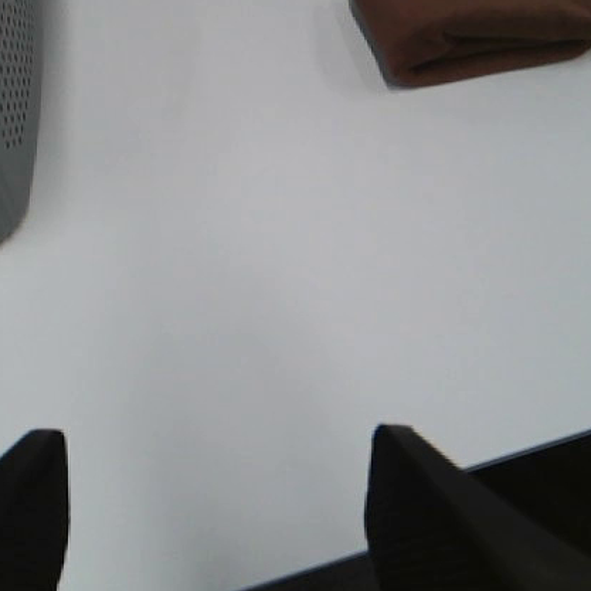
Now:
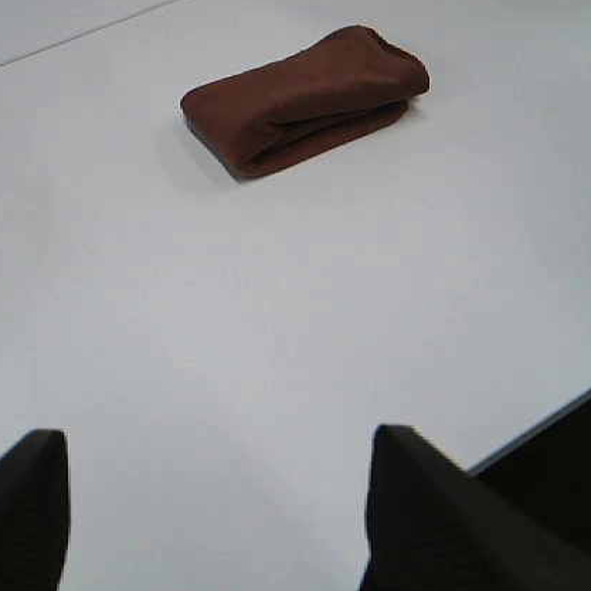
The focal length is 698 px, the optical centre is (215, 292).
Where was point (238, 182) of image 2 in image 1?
[390, 87]
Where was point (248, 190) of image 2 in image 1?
[399, 99]
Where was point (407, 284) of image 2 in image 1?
[537, 246]
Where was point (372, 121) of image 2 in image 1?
[550, 51]
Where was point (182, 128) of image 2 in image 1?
[344, 7]
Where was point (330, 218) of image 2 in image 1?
[476, 154]
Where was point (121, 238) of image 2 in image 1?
[257, 122]
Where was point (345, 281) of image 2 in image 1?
[474, 226]
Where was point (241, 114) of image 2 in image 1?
[417, 16]
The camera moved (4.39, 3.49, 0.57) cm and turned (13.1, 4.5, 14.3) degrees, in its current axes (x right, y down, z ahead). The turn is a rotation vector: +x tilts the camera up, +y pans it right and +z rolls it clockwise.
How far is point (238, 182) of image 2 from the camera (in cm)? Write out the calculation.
In image 1: (390, 87)
Lens distortion: small
Without the rotation = (390, 87) rotated by (-13.1, -4.5, -14.3) degrees = (293, 225)
Shift in x = 293 - 238 = 55 px
Pixels from centre = 293 - 215 = 78 px
Depth = (focal length * move right - pixels from centre * move ahead) / shift = (698 * 4.39 - 78 * 0.57) / 55 = (3064.22 - 44.46) / 55 = 3019.76 / 55 = 54.9 cm
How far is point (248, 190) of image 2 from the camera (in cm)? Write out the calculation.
In image 1: (399, 99)
Lens distortion: small
Without the rotation = (399, 99) rotated by (-13.1, -4.5, -14.3) degrees = (305, 233)
Shift in x = 305 - 248 = 57 px
Pixels from centre = 305 - 215 = 90 px
Depth = (focal length * move right - pixels from centre * move ahead) / shift = (698 * 4.39 - 90 * 0.57) / 57 = (3064.22 - 51.3) / 57 = 3012.92 / 57 = 52.9 cm
